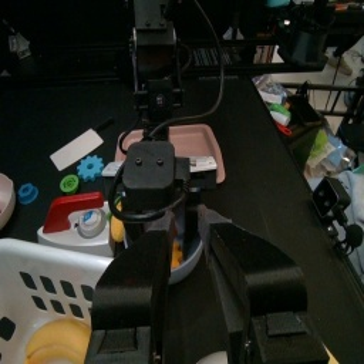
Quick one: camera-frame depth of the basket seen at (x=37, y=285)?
248 millimetres.
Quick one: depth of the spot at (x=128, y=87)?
604 millimetres.
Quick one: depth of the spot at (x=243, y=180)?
442 millimetres.
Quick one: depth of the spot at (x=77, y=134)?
496 millimetres.
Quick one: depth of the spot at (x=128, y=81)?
607 millimetres.
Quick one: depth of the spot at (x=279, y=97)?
937 millimetres.
